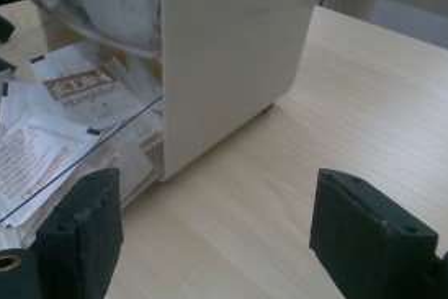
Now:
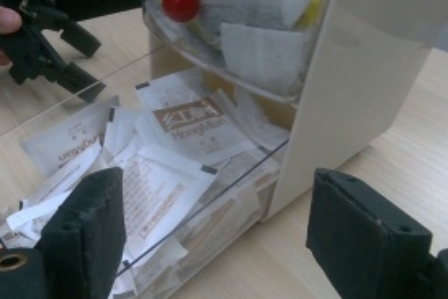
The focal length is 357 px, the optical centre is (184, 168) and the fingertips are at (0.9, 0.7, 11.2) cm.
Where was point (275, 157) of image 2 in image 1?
[161, 114]
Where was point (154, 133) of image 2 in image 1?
[45, 102]
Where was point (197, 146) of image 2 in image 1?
[88, 112]
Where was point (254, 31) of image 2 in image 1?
out of view
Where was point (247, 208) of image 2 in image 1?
[137, 166]
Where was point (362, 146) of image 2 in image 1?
[265, 105]
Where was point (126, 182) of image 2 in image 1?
[6, 149]
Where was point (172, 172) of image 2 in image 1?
[58, 137]
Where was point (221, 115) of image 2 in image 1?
[114, 81]
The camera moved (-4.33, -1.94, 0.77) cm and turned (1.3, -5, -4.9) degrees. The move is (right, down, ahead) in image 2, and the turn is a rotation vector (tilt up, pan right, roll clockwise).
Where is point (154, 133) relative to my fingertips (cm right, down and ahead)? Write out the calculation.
Same point in image 1: (45, 102)
Lens distortion: small
With the camera's turn undone = (45, 102) rotated by (-1.3, 5, 4.9) degrees = (86, 102)
Shift in x = 86 - 154 = -68 px
Pixels from centre = 86 - 184 = -98 px
Depth = (focal length * move right - pixels from centre * move ahead) / shift = (357 * (-4.33) - (-98) * 0.77) / (-68) = (-1545.81 - (-75.46)) / (-68) = -1470.35 / (-68) = 21.6 cm
Right of the camera = (x - centre x) * depth / focal length = (154 - 184) * 21.6 / 357 = -1.8 cm
Down from the camera = (y - centre y) * depth / focal length = (133 - 168) * 21.6 / 357 = -2.1 cm
Offset = (right, down, depth) - fingertips = (-1.8, -2.1, 21.6) - (0.9, 0.7, 11.2) = (-2.7, -2.8, 10.4) cm
Would the fingertips close on that exact spot? no
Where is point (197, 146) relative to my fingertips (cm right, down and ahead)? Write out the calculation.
Same point in image 1: (88, 112)
Lens distortion: small
With the camera's turn undone = (88, 112) rotated by (-1.3, 5, 4.9) degrees = (126, 115)
Shift in x = 126 - 197 = -71 px
Pixels from centre = 126 - 184 = -58 px
Depth = (focal length * move right - pixels from centre * move ahead) / shift = (357 * (-4.33) - (-58) * 0.77) / (-71) = (-1545.81 - (-44.66)) / (-71) = -1501.15 / (-71) = 21.1 cm
Right of the camera = (x - centre x) * depth / focal length = (197 - 184) * 21.1 / 357 = 0.8 cm
Down from the camera = (y - centre y) * depth / focal length = (146 - 168) * 21.1 / 357 = -1.3 cm
Offset = (right, down, depth) - fingertips = (0.8, -1.3, 21.1) - (0.9, 0.7, 11.2) = (-0.1, -2.0, 9.9) cm
Would the fingertips close on that exact spot? no
